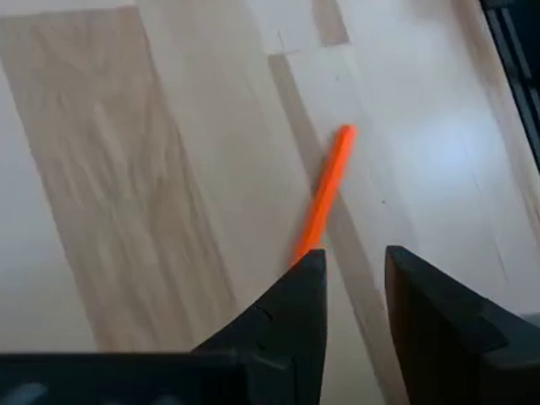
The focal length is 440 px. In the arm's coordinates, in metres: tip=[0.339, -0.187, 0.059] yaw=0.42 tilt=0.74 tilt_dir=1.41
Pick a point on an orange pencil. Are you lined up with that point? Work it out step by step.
Orange pencil: at (343, 143)
Where the gripper would land if it went straight down: (262, 279)
Error right in the picture ≈ 0.032 m
Error up in the picture ≈ 0.058 m
Picture right, in the arm's axes = (cos(yaw), sin(yaw)) = (cos(0.42), sin(0.42)) = (0.913, 0.408)
Picture up, in the arm's axes = (-sin(yaw), cos(yaw)) = (-0.408, 0.913)
Move = error right × picture right + error up × picture up = 0.032 × (0.913, 0.408) + 0.058 × (-0.408, 0.913) = (0.006, 0.066) m
Target = tip + move = (0.339, -0.187) + (0.006, 0.066) = (0.345, -0.121) m
Distance to move = √(0.006² + 0.066²) = 0.066 m
Lined up (within 0.02 m)? 0.066 ≥ 0.02, so no
